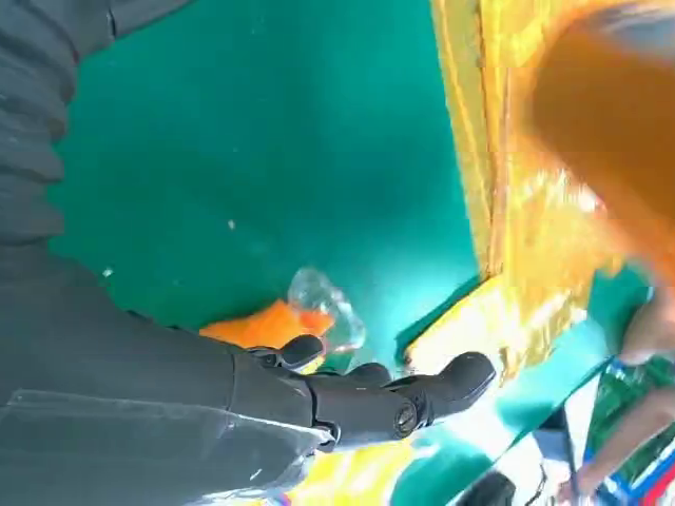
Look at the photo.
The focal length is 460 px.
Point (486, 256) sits 0.417 m from the camera.
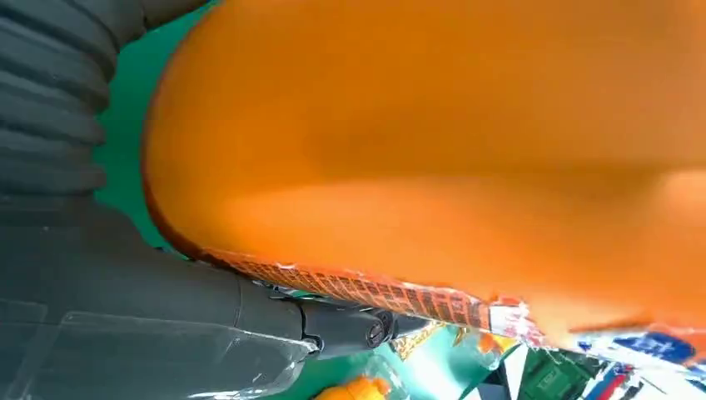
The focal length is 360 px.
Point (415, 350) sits 0.500 m from the camera.
